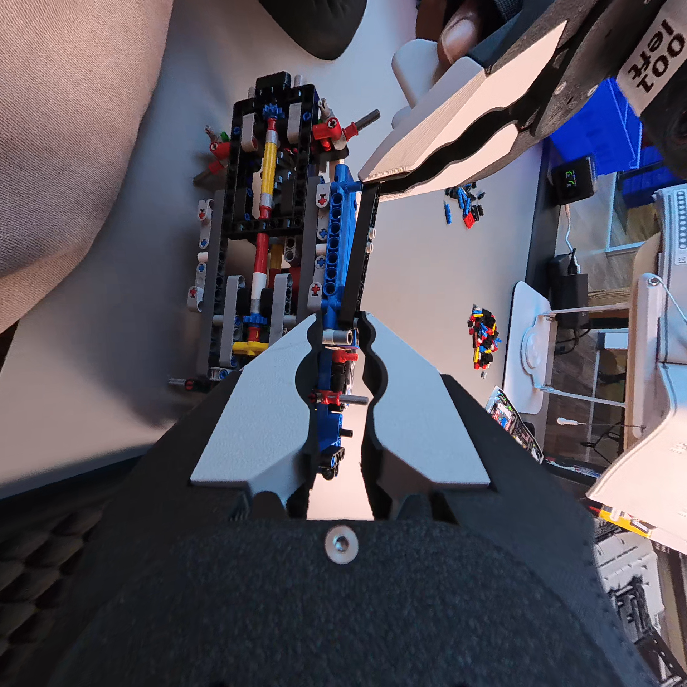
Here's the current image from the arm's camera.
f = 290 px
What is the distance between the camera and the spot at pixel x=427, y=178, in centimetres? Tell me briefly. From the viewpoint of this photo, the spot at pixel x=427, y=178 is 15.8 cm away.
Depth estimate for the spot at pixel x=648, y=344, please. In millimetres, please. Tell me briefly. Seen from the camera, the spot at pixel x=648, y=344 lies at a depth of 363 mm.
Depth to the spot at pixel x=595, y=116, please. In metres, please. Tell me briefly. Seen from the camera, the spot at pixel x=595, y=116 lies at a depth of 0.502 m.
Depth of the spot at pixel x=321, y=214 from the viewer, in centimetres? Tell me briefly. The distance between the lens and the spot at pixel x=321, y=214 is 16.0 cm.
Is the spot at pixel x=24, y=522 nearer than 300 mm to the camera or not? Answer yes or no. Yes
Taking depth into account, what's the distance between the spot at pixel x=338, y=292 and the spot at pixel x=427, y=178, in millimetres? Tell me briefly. Going straight from the spot at pixel x=338, y=292 to the spot at pixel x=427, y=178 covers 80 mm.
